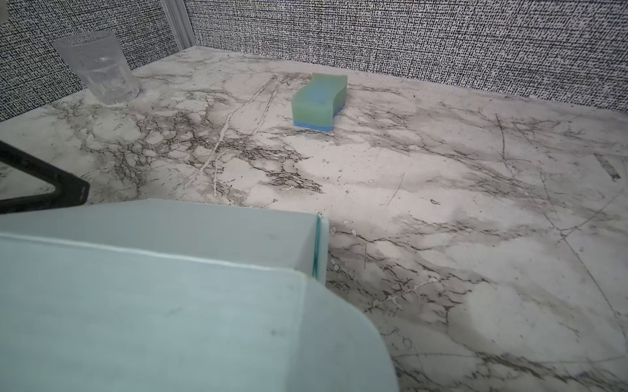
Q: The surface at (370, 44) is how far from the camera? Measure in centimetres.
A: 44.9 centimetres
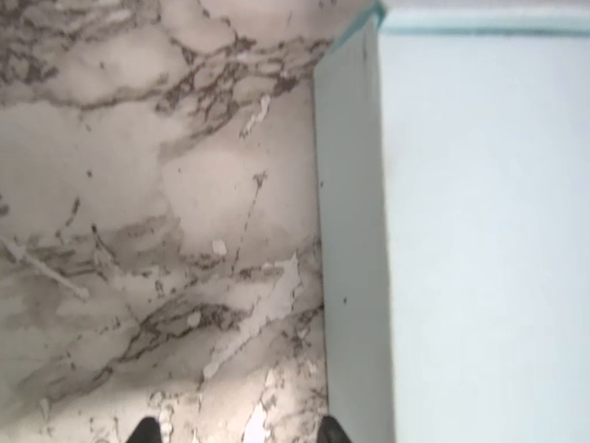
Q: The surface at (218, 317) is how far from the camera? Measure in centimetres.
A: 12.8 centimetres
